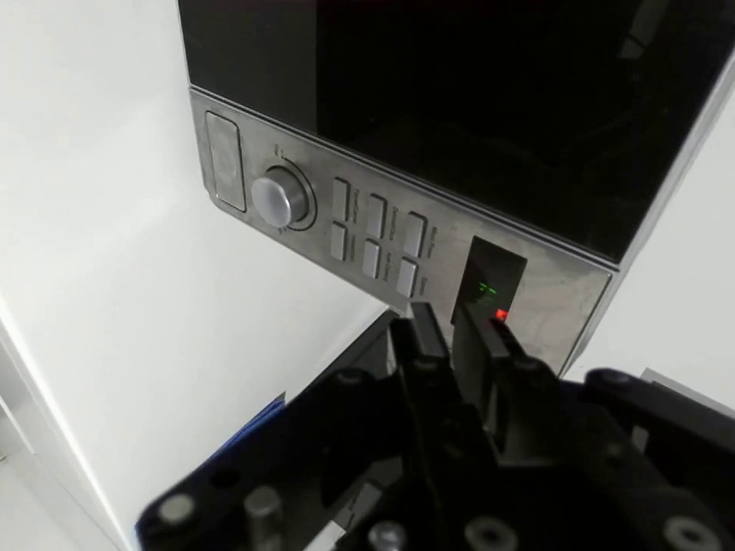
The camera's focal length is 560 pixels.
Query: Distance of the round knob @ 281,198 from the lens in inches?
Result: 10.8in.
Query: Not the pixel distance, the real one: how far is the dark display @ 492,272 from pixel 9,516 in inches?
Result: 44.0in.
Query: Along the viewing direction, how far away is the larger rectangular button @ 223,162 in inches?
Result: 12.1in.
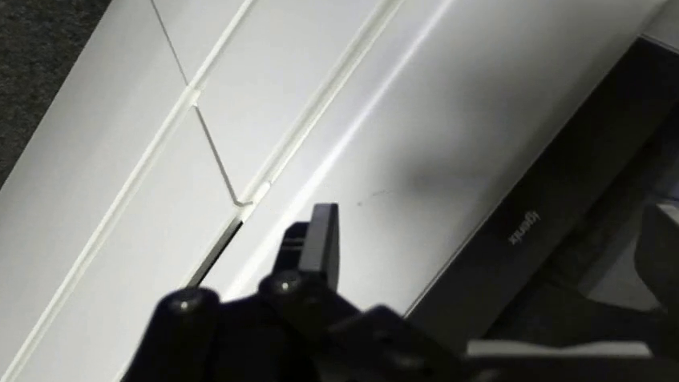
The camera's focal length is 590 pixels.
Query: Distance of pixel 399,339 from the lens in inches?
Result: 3.7in.
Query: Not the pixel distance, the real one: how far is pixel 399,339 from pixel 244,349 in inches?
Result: 1.4in.
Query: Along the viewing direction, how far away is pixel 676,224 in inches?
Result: 5.6in.
